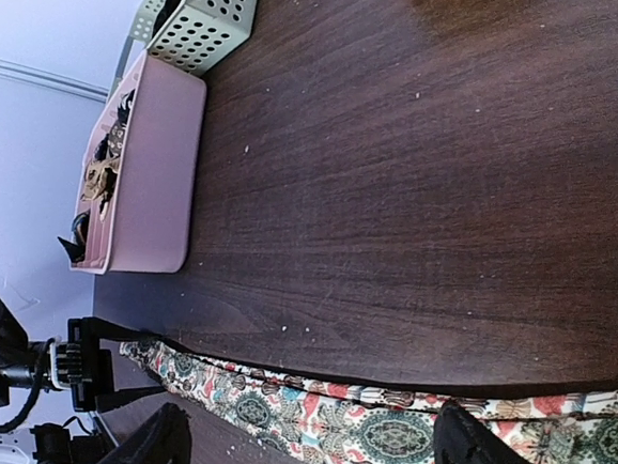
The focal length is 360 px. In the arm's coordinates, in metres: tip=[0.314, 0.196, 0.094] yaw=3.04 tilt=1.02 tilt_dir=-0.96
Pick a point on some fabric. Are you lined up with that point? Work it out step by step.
Fabric: pixel (366, 435)
Spot straight below the gripper: (444, 385)
Error right in the image ≈ -0.039 m
Error up in the image ≈ -0.027 m
Image right, in the arm's axes = (cos(yaw), sin(yaw)) = (cos(3.04), sin(3.04)) = (-0.995, 0.101)
Image up, in the arm's axes = (-sin(yaw), cos(yaw)) = (-0.101, -0.995)
Move = error right * image right + error up * image up = -0.039 * (-0.995, 0.101) + (-0.027) * (-0.101, -0.995) = (0.042, 0.023) m
Target = tip + move = (0.314, 0.196) + (0.042, 0.023) = (0.356, 0.219) m
Length of the move = sqrt(0.042^2 + 0.023^2) = 0.048 m
Lined up (within 0.02 m)? 0.048 >= 0.02, so no
